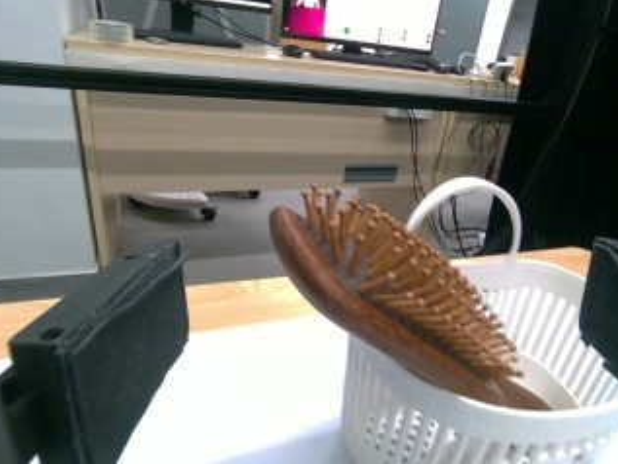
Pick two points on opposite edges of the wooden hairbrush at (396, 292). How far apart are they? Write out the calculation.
Actual size ≈ 12.5 cm
Edge pixels: (273, 210), (520, 374)
Size in the image = √((520 - 273)² + (374 - 210)²) = 296 px
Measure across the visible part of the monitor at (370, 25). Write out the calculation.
Actual size ≈ 60.5 cm
Edge pixels: (281, 25), (435, 25)
Size in the image = 435 - 281 = 154 px
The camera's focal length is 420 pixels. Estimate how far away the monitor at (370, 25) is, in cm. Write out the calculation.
Depth = focal length · actual size / size in the image = 420 · 60.5 / 154 = 165.0 cm
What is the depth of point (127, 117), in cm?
116.2
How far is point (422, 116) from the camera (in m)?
1.469
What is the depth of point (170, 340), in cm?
8.4
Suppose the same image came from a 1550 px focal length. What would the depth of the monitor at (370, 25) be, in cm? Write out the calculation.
Depth = focal length · actual size / size in the image = 1550 · 60.5 / 154 = 608.9 cm
